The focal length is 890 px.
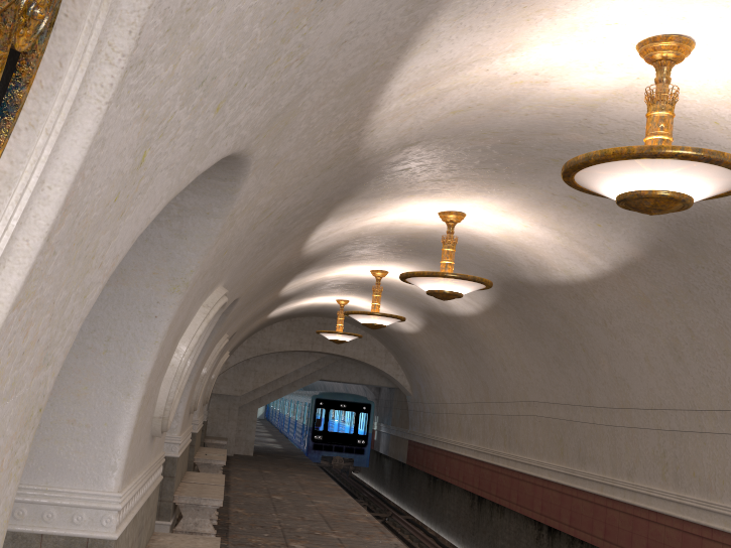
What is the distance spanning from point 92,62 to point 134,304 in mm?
3707

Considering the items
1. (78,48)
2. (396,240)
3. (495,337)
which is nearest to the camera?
(78,48)

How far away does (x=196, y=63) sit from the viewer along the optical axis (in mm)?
2126

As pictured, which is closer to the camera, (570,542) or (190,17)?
(190,17)

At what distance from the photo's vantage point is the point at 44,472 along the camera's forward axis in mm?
4908

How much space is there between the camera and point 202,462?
656 inches

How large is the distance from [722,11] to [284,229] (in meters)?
3.79

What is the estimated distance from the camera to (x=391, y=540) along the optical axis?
12351 millimetres

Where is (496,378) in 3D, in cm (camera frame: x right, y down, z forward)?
(235, 187, 1605)

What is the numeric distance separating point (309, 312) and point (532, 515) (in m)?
9.56

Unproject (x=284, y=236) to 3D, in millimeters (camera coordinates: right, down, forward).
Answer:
(-705, -328, 7805)

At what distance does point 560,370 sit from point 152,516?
703 centimetres

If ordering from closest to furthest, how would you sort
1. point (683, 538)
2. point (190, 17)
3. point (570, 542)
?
point (190, 17)
point (683, 538)
point (570, 542)

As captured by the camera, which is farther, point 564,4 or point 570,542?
point 570,542

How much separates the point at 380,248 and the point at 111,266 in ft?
31.8

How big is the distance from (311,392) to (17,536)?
28.6m

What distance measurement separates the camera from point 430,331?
18414 mm

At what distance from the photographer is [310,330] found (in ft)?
78.1

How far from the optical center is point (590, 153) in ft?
15.4

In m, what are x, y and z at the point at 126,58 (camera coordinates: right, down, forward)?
(-0.35, -0.31, 1.31)

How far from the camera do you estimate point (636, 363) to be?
10.5 meters

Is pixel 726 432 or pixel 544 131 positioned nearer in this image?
pixel 544 131

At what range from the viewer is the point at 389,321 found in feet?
46.7
